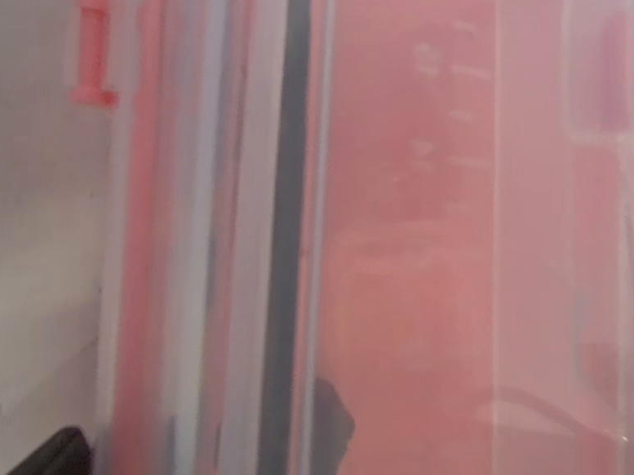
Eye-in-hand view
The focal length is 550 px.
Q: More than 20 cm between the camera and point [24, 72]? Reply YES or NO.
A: NO
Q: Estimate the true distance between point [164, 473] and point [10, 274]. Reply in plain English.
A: approx 7.7 cm
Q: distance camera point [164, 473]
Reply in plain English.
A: That's 11.1 cm.
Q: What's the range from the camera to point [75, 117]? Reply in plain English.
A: I'd estimate 16.0 cm.
